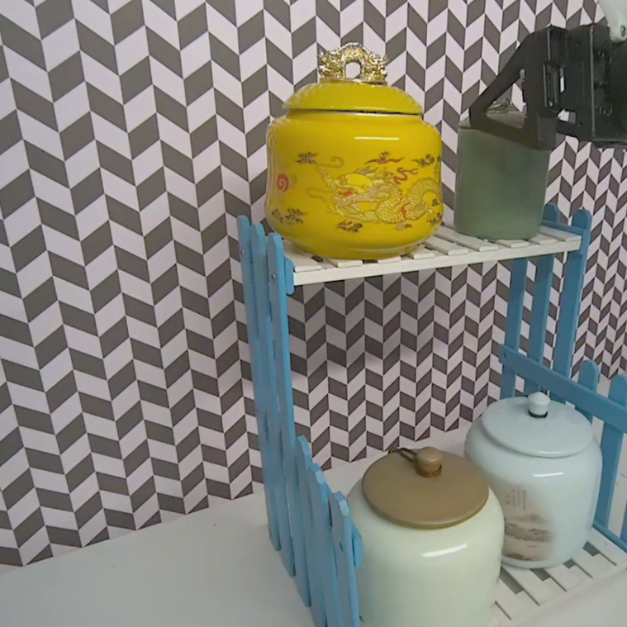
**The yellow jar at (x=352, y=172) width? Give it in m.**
0.121 metres

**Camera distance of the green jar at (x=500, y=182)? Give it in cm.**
46.6 centimetres

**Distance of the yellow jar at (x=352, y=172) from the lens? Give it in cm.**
36.3 centimetres

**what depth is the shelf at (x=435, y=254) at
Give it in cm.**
43.3 centimetres

